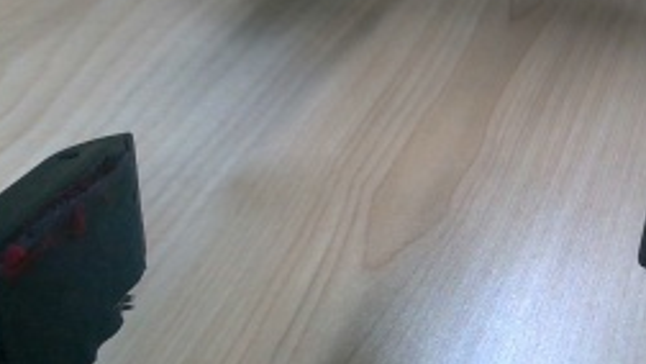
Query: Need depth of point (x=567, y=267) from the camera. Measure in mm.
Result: 174 mm
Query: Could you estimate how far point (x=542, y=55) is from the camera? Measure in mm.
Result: 219 mm
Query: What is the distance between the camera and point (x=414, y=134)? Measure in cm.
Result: 19.0 cm
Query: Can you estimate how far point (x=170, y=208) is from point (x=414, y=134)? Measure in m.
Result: 0.084 m
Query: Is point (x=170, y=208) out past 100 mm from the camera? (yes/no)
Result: yes
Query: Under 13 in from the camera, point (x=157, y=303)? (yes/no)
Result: yes
